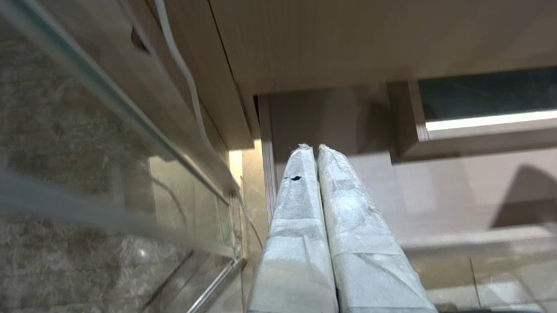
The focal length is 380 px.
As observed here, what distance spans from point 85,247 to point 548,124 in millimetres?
841

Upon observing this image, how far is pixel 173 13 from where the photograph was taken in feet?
1.030

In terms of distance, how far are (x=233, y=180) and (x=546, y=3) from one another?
52.5 centimetres

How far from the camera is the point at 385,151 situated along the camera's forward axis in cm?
65.7

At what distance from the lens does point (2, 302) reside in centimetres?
67.0

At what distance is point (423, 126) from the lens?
0.550 metres

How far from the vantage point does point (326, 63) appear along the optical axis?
43.3cm

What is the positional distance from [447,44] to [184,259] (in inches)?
22.84

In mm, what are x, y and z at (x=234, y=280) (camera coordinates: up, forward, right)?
(-248, 731, -92)

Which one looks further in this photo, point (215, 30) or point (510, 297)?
point (510, 297)

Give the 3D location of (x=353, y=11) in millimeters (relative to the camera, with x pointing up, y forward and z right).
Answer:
(131, 345, 67)

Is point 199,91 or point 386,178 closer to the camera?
point 199,91

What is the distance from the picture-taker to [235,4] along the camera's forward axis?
31.6cm

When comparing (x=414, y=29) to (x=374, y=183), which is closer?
(x=414, y=29)

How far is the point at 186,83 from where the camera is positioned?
1.288ft

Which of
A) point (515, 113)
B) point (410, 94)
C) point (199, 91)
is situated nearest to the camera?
point (199, 91)

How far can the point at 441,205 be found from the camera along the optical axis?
656 millimetres

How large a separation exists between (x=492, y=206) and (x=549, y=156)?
157 mm

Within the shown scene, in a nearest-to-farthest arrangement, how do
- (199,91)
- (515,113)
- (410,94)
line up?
(199,91) → (410,94) → (515,113)

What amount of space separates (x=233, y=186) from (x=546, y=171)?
0.597m

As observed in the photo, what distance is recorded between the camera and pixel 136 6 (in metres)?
0.283

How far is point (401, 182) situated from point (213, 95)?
371mm

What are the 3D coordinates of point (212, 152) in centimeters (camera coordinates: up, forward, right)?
(0.5, 54.7, -9.9)
